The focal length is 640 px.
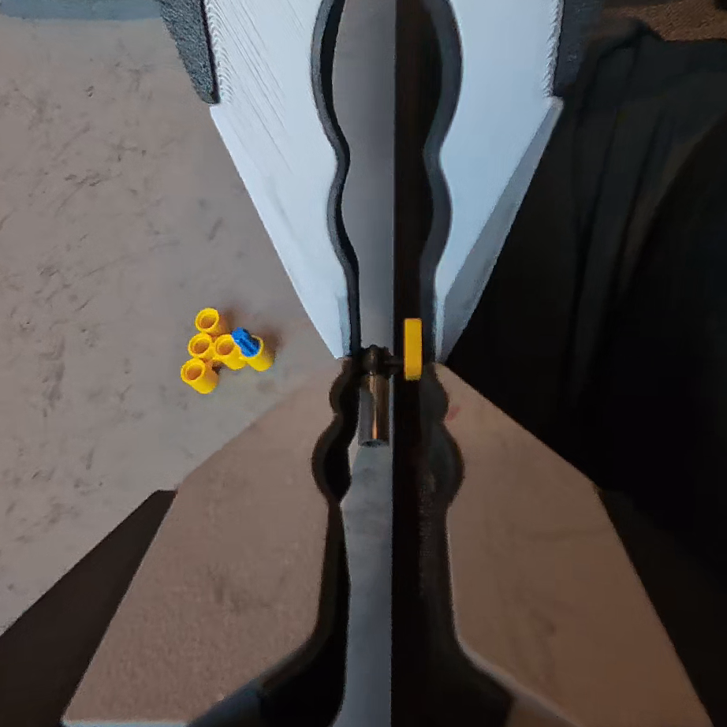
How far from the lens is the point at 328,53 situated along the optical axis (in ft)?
0.442

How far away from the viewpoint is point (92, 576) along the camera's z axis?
0.080m

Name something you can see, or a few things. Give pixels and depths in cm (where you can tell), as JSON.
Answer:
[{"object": "yellow disc", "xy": [411, 348]}, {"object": "black tube", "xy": [374, 410], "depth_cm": 14.8}, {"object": "blue pin", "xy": [247, 344], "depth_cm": 17.6}]

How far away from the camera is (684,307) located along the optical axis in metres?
0.167

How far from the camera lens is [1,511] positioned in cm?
18.9

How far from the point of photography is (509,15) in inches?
4.81

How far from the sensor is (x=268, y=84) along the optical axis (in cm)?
12.9

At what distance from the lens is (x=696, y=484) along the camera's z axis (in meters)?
0.149

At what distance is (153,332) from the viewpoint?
0.202 metres
